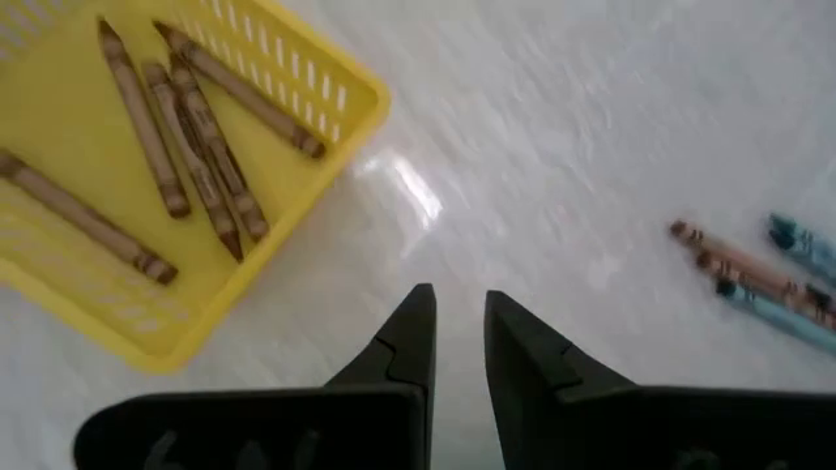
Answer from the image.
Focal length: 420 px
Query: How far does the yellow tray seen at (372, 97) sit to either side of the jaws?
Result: 28 millimetres to the left
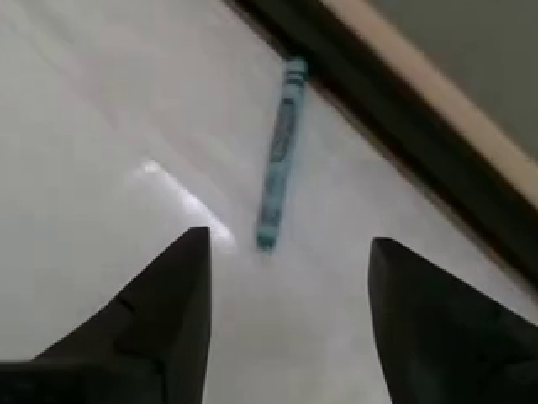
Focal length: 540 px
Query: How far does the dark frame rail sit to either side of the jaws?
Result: 49 millimetres to the right
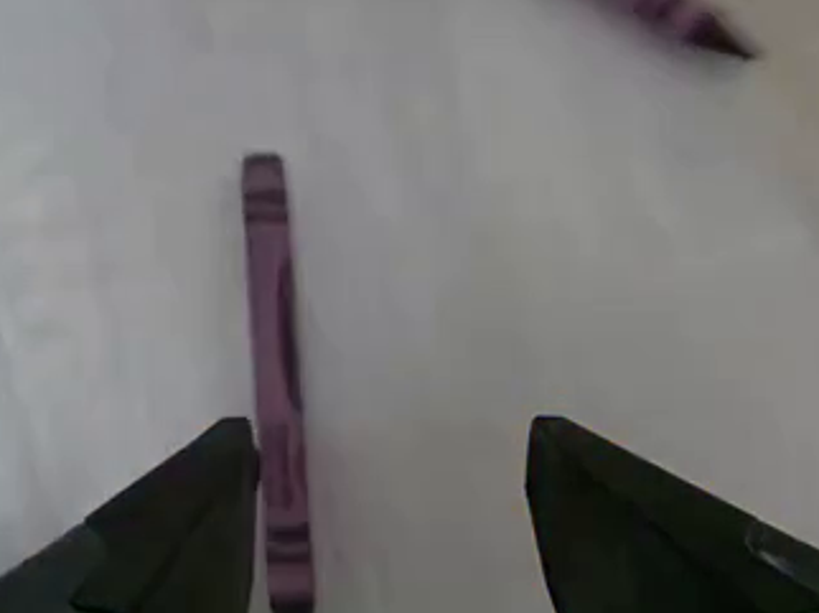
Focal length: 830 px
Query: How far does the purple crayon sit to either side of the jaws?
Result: 19 millimetres to the left
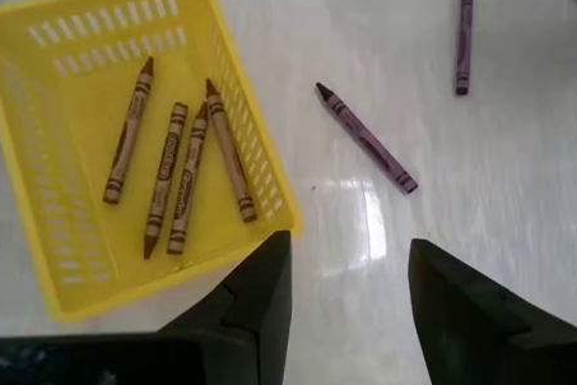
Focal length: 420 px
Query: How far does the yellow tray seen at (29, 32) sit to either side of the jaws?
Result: 158 millimetres to the left
